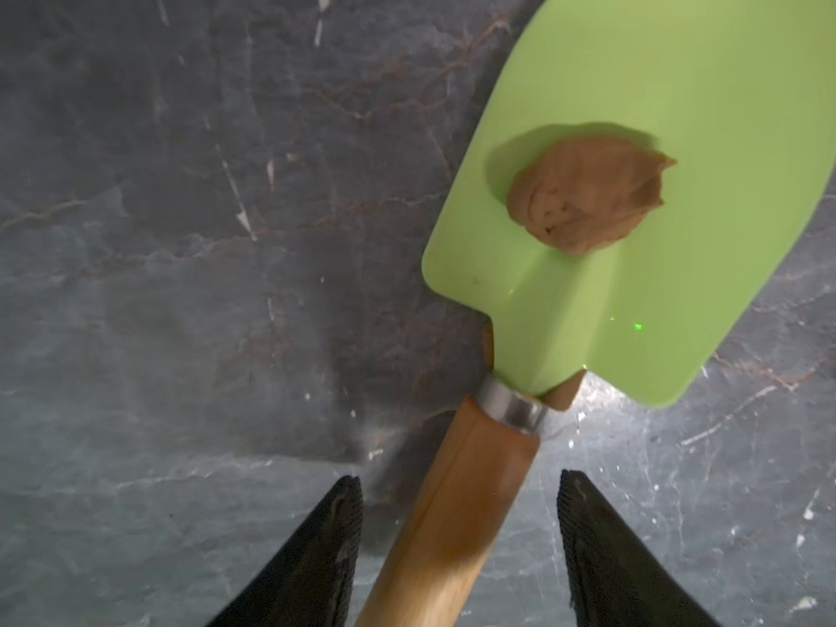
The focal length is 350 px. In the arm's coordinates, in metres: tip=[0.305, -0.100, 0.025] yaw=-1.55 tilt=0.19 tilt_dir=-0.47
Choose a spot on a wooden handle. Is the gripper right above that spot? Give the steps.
Wooden handle: at (465, 515)
Spot straight below the gripper: (461, 498)
Offset right in the picture: about 0.000 m
Offset up in the picture: about 0.006 m (measured parallel to the ground, though from here the point appears below the landing spot)
Picture right, in the arm's axes = (cos(yaw), sin(yaw)) = (cos(-1.55), sin(-1.55)) = (0.021, -1.000)
Picture up, in the arm's axes = (-sin(yaw), cos(yaw)) = (1.000, 0.021)
Move = offset right * picture right + offset up * picture up = 0.000 * (0.021, -1.000) + 0.006 * (1.000, 0.021) = (0.006, 0.000) m
New position = tip + move = (0.305, -0.100) + (0.006, 0.000) = (0.311, -0.100) m
Distance to move = sqrt(0.006^2 + 0.000^2) = 0.006 m
Lined up (within 0.02 m)? 0.006 < 0.02, so yes
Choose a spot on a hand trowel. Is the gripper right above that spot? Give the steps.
Hand trowel: at (734, 178)
Spot straight below the gripper: (461, 498)
Offset right in the picture: about 0.065 m
Offset up in the picture: about 0.078 m
Picture right, in the arm's axes = (cos(yaw), sin(yaw)) = (cos(-1.55), sin(-1.55)) = (0.021, -1.000)
Picture up, in the arm's axes = (-sin(yaw), cos(yaw)) = (1.000, 0.021)
Move = offset right * picture right + offset up * picture up = 0.065 * (0.021, -1.000) + 0.078 * (1.000, 0.021) = (0.079, -0.063) m
New position = tip + move = (0.305, -0.100) + (0.079, -0.063) = (0.384, -0.163) m
Distance to move = sqrt(0.079^2 + (-0.063)^2) = 0.101 m
Lined up (within 0.02 m)? 0.101 >= 0.02, so no
